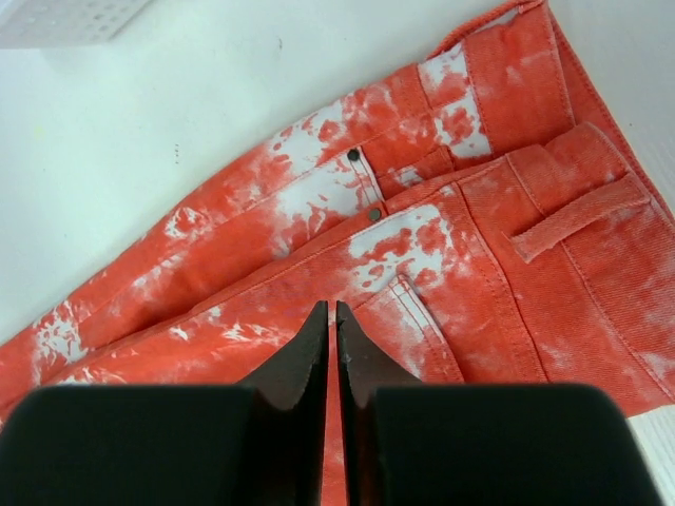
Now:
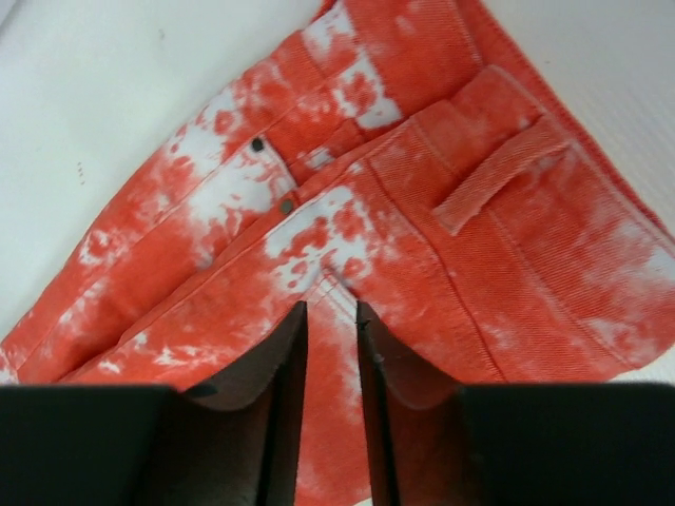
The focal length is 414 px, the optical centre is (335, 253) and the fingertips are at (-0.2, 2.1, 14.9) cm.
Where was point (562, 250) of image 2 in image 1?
[629, 290]
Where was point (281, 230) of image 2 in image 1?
[366, 234]
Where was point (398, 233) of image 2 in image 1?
[474, 253]
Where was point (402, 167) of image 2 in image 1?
[491, 197]
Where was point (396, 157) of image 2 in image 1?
[487, 187]
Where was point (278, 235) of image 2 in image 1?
[364, 238]
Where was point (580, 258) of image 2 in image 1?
[645, 300]
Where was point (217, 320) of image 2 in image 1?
[291, 306]
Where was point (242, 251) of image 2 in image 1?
[325, 247]
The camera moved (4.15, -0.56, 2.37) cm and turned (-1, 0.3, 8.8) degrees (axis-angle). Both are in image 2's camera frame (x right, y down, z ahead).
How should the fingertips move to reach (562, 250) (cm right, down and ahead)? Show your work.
In image 1: (629, 290)
Lens distortion: small
Without the rotation = (629, 290) rotated by (1, -0.3, -8.8) degrees = (627, 238)
Parallax in x = 627 − 562 = 65 px
Pixels from centre = 627 − 335 = 292 px
Depth = (focal length × move right − pixels from centre × move ahead) ÷ parallax = (414 × 4.15 − 292 × 2.37) ÷ 65 = (1718.1 − 692.04) ÷ 65 = 1026.06 ÷ 65 = 15.8 cm
Right of the camera = (x − centre x) × depth ÷ focal length = (562 − 335) × 15.8 ÷ 414 = 8.7 cm
Down from the camera = (y − centre y) × depth ÷ focal length = (250 − 253) × 15.8 ÷ 414 = -0.1 cm
Offset = (right, down, depth) − fingertips = (8.7, -0.1, 15.8) − (-0.2, 2.1, 14.9) = (8.9, -2.2, 0.9) cm
Would closing now pinch that exact spot? no
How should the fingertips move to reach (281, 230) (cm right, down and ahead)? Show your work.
In image 1: (366, 234)
Lens distortion: small
Without the rotation = (366, 234) rotated by (1, -0.3, -8.8) degrees = (360, 222)
Parallax in x = 360 − 281 = 79 px
Pixels from centre = 360 − 335 = 25 px
Depth = (focal length × move right − pixels from centre × move ahead) ÷ parallax = (414 × 4.15 − 25 × 2.37) ÷ 79 = (1718.1 − 59.25) ÷ 79 = 1658.85 ÷ 79 = 21.0 cm
Right of the camera = (x − centre x) × depth ÷ focal length = (281 − 335) × 21.0 ÷ 414 = -2.7 cm
Down from the camera = (y − centre y) × depth ÷ focal length = (230 − 253) × 21.0 ÷ 414 = -1.2 cm
Offset = (right, down, depth) − fingertips = (-2.7, -1.2, 21.0) − (-0.2, 2.1, 14.9) = (-2.5, -3.3, 6.1) cm
Would closing now pinch that exact spot? no
